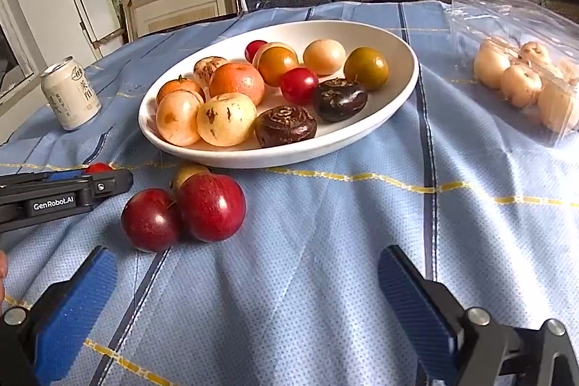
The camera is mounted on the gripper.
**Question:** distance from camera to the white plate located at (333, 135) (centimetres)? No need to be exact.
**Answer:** The camera is 18 cm from the white plate located at (333, 135).

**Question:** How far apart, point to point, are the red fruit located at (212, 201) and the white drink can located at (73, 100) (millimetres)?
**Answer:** The distance is about 308 mm.

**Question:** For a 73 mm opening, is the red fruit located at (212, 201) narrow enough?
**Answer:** yep

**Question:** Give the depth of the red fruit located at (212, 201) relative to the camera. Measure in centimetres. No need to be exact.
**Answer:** 18 cm, roughly.

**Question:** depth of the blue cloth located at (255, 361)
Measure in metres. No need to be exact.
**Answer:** Close to 0.13 m.

